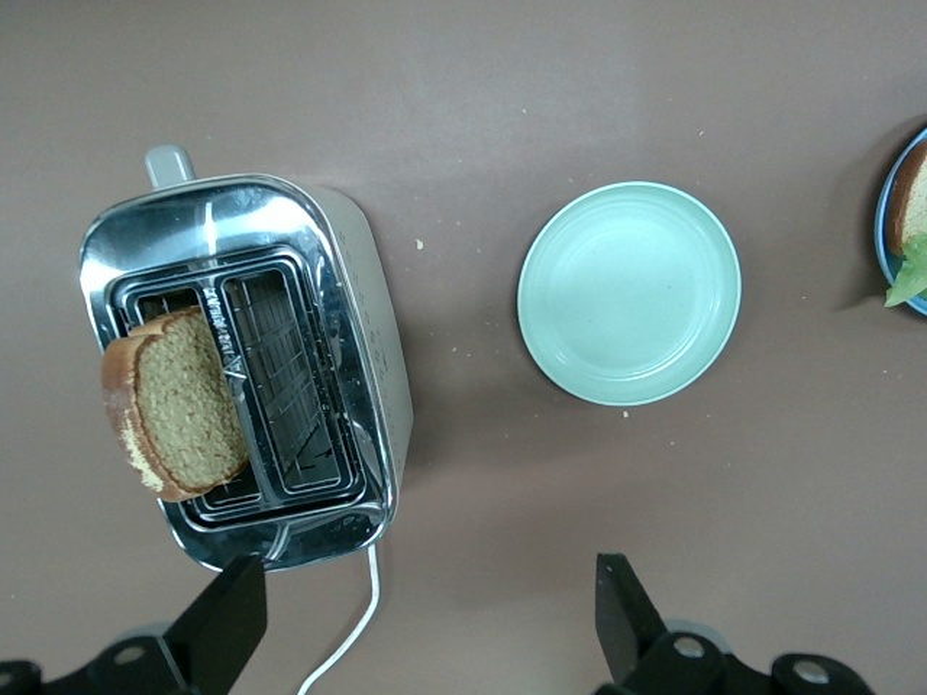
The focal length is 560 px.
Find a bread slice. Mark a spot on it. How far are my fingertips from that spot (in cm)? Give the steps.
Where the fingertips would meet: at (432, 565), depth: about 16.4 cm
Bread slice: at (165, 390), depth: about 30.9 cm
Forward = object depth - fingertip depth = 30.9 - 16.4 = 14.5 cm
Right of the fingertips: about -15.7 cm
Down from the fingertips: about -4.2 cm
Total distance = sqrt(forward^2 + right^2 + down^2) = sqrt(14.5^2 + (-15.7)^2 + (-4.2)^2) = 21.8 cm
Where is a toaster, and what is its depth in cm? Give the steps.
Location: (275, 257)
Edges: (203, 178), (310, 562)
Apparent span = sqrt((310 - 203)^2 + (562 - 178)^2) = 399 px
Physical span: about 24.5 cm
Depth = focal length * physical span / apparent span = 560 * 24.5 / 399 = 34.4 cm
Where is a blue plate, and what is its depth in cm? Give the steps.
Location: (629, 288)
Edges: (547, 375), (710, 212)
Apparent span = sqrt((710 - 547)^2 + (375 - 212)^2) = 231 px
Physical span: about 19.9 cm
Depth = focal length * physical span / apparent span = 560 * 19.9 / 231 = 48.2 cm
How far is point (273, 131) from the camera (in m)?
0.474
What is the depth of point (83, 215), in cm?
48.5
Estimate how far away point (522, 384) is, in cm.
53.5
